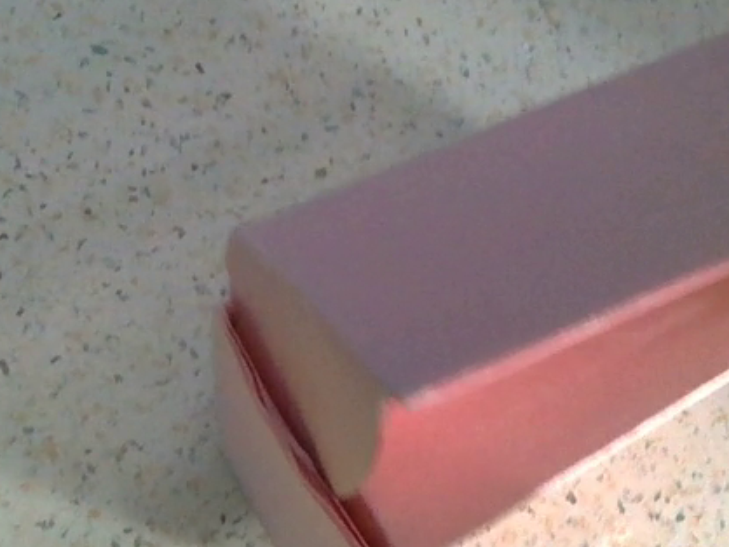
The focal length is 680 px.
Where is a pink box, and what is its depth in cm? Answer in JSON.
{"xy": [450, 331], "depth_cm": 6.8}
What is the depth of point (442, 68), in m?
0.220
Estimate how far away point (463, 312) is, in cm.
7.0
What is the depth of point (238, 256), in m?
0.084
